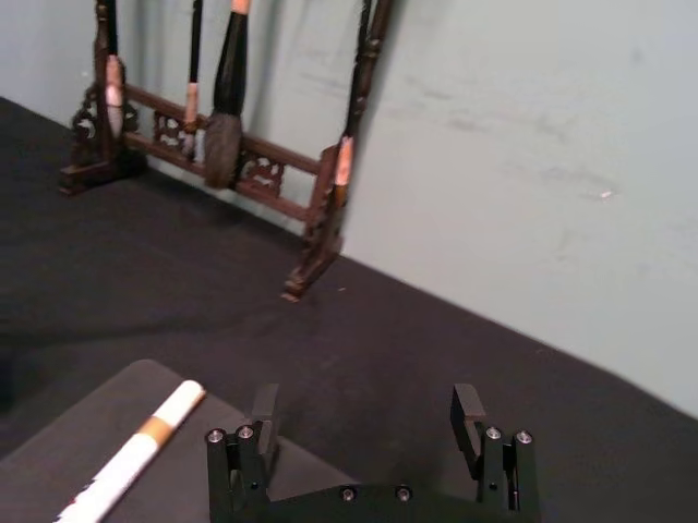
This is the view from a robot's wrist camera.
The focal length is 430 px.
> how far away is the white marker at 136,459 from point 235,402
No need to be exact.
Roughly 66 millimetres in a straight line.
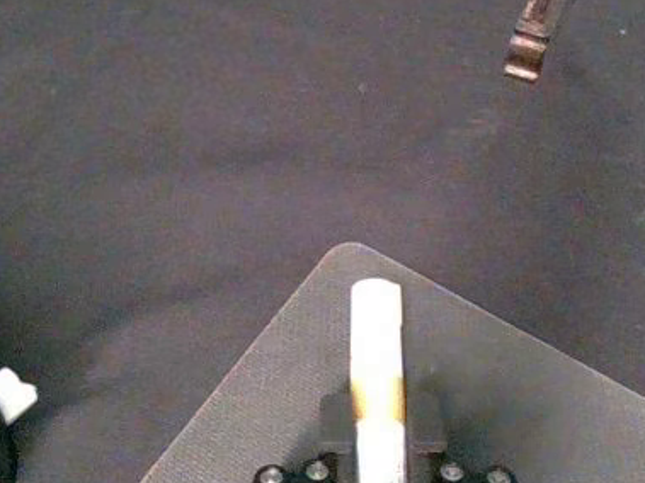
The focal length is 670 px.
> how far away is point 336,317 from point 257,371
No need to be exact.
Roughly 29 millimetres in a straight line.
